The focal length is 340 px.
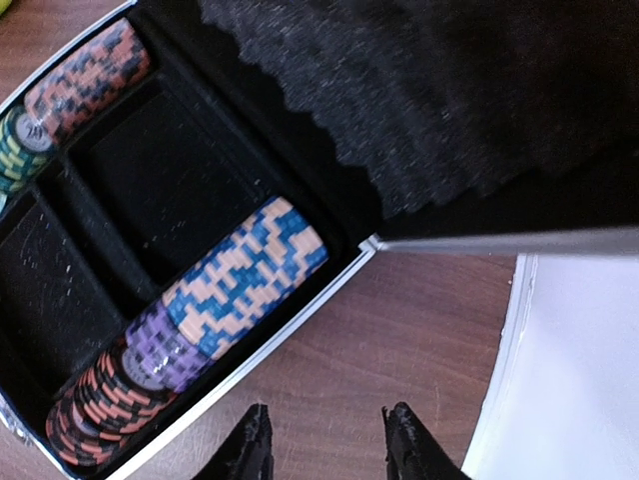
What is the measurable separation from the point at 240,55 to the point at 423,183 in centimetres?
10.5

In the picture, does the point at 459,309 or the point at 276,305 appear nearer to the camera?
the point at 276,305

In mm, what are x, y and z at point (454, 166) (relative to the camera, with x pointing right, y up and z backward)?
(35, 19, -86)

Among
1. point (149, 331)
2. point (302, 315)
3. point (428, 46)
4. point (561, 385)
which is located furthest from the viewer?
point (561, 385)

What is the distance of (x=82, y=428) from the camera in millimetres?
113

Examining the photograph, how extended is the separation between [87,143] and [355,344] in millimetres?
191

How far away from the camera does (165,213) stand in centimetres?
16.5

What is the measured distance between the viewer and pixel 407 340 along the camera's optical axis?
0.192 m

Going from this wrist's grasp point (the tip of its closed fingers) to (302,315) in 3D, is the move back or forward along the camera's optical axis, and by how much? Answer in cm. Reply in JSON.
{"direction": "forward", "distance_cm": 5.5}

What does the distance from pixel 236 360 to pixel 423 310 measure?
0.374ft

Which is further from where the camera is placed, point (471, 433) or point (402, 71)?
point (471, 433)

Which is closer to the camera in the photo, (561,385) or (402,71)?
(402,71)

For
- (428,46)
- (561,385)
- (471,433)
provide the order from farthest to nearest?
(471,433), (561,385), (428,46)

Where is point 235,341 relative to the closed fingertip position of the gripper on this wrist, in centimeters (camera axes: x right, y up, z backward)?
(-4.0, 1.0, -4.6)

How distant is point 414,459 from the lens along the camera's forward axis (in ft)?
0.209

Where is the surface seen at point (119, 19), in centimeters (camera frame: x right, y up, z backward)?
(-11.9, 12.7, -14.3)

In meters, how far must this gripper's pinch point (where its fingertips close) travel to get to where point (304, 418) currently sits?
0.096

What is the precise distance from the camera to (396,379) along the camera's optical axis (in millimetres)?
188

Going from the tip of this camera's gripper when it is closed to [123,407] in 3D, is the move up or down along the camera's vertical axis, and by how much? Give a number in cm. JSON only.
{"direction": "down", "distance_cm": 1.9}

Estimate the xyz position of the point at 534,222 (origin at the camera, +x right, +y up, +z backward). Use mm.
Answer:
(36, 3, -51)

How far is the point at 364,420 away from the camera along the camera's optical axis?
18.1 cm

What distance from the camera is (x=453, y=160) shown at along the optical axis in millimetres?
84

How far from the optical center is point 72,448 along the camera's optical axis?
110 mm

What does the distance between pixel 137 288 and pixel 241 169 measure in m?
0.083

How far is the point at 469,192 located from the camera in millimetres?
86

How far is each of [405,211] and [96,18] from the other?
251 mm
